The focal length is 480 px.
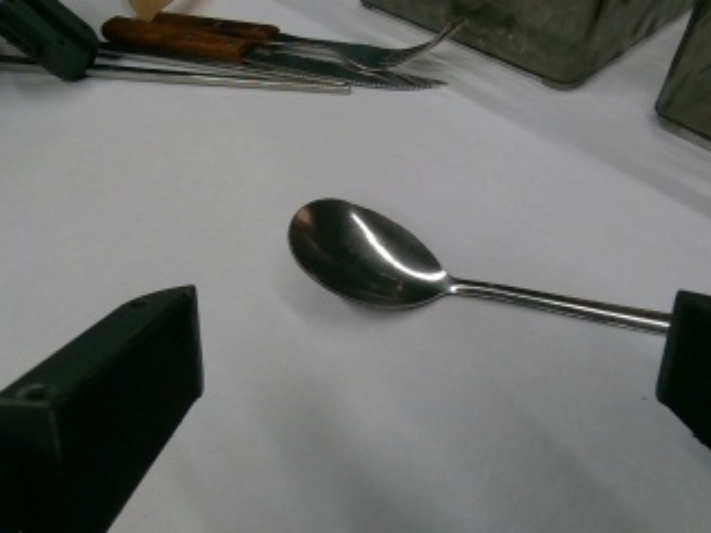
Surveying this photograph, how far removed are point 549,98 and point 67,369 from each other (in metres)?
0.199

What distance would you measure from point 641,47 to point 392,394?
19.9cm

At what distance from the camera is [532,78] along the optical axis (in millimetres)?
211

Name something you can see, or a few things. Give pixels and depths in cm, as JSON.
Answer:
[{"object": "metal spoon", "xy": [376, 254], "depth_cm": 14.7}]

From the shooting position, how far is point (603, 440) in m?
0.113

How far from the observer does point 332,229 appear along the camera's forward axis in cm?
14.8

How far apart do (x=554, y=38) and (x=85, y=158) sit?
0.699 feet

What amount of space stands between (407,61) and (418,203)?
0.322 ft

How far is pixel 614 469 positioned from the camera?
109 millimetres

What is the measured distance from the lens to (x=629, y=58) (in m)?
0.209

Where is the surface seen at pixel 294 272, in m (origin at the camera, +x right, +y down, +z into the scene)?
(-0.020, 0.002, 0.162)

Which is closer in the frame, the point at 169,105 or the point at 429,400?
the point at 429,400

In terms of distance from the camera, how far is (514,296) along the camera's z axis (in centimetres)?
14.1

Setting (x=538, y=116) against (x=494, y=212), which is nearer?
(x=494, y=212)

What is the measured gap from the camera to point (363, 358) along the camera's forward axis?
13.8cm

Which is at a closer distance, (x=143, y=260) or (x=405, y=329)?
(x=405, y=329)

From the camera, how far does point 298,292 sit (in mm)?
157

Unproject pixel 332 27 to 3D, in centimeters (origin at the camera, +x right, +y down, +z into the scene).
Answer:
(-1.3, -13.2, 26.7)
